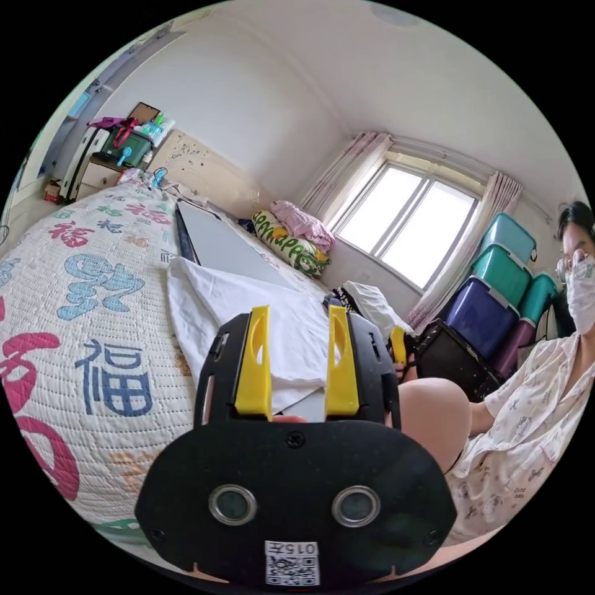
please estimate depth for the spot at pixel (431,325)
140.1cm.
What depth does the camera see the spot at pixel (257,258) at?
120.6cm.
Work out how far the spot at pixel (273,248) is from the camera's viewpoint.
243.8cm.
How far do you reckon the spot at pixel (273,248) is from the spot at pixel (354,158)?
255.2cm.
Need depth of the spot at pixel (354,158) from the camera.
265.3cm.
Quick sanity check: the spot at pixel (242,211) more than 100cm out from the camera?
Yep.
